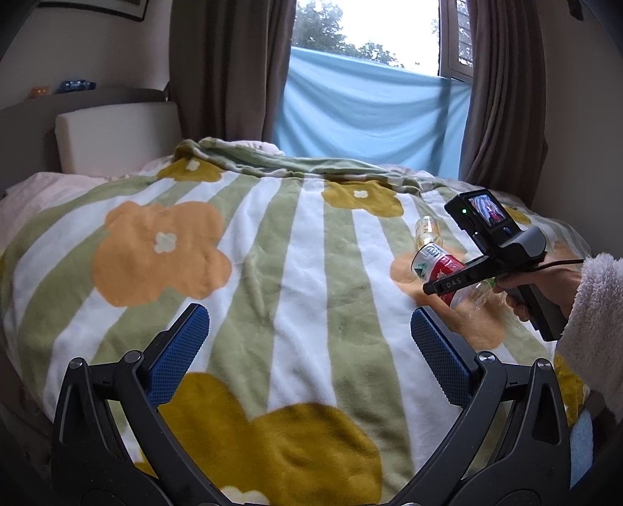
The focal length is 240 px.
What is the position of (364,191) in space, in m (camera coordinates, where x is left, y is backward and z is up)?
(-0.160, -0.715, 0.151)

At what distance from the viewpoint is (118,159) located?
22.48 inches

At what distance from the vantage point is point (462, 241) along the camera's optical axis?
1.726 ft

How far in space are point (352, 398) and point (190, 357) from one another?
0.574ft

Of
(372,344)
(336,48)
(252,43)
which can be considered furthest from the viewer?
(336,48)

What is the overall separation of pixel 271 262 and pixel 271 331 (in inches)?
5.88

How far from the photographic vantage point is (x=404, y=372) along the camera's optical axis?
22.3cm

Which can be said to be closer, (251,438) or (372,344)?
(251,438)

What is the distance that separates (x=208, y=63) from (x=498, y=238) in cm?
123.3

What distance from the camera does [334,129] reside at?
3.779ft

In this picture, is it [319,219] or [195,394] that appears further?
[319,219]

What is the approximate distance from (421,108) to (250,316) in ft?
4.381

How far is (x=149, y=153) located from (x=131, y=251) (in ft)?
2.149

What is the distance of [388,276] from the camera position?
0.397 m

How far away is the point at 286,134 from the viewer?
1.169 metres

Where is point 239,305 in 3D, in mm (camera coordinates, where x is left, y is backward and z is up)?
(98, -308, -87)

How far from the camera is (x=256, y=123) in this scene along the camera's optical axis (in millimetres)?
960

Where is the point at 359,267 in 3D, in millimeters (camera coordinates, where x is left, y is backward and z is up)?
(-84, -414, -46)

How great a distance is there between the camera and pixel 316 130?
3.786ft

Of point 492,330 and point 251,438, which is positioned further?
point 492,330

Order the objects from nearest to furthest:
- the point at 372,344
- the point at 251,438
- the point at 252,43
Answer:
the point at 251,438 → the point at 372,344 → the point at 252,43

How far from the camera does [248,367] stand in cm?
22.0
